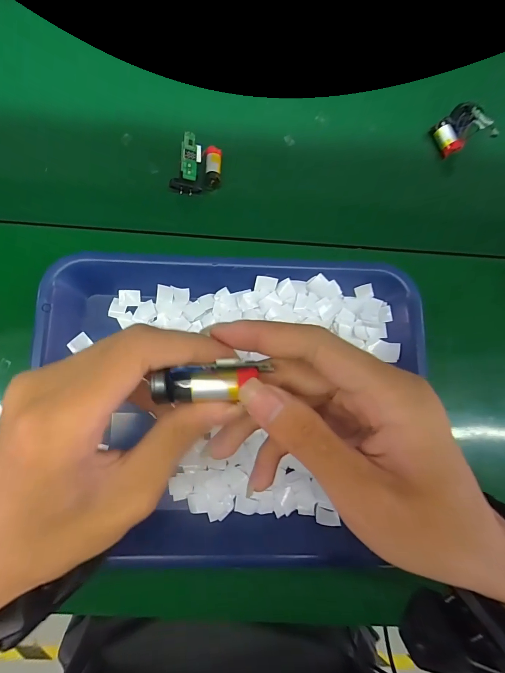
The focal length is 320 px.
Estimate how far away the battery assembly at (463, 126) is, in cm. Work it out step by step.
Endpoints: (434, 144), (492, 119)
Physical size ≈ 6.7 cm
Size in pixels = sqrt((492 - 434)^2 + (144 - 119)^2) = 63 px
Depth = focal length * physical size / size in pixels = 320 * 6.7 / 63 = 34.0 cm
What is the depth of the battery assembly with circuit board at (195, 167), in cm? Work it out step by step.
Endpoints: (191, 132), (191, 195)
Physical size ≈ 6.4 cm
Size in pixels = 195 - 132 = 63 px
Depth = focal length * physical size / size in pixels = 320 * 6.4 / 63 = 32.5 cm
